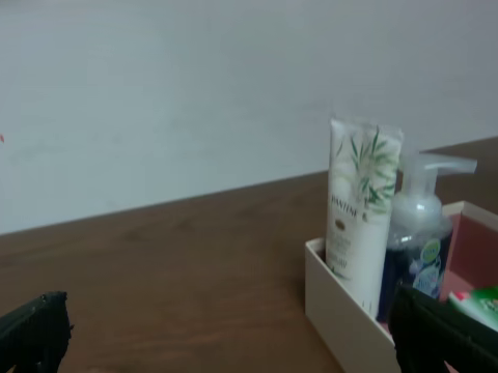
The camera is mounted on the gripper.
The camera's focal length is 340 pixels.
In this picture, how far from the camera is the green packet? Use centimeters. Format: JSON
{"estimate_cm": 30.9}

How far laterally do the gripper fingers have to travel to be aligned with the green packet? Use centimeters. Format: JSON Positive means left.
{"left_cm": -24.6}

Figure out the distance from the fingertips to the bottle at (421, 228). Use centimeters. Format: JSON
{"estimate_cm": 26.7}

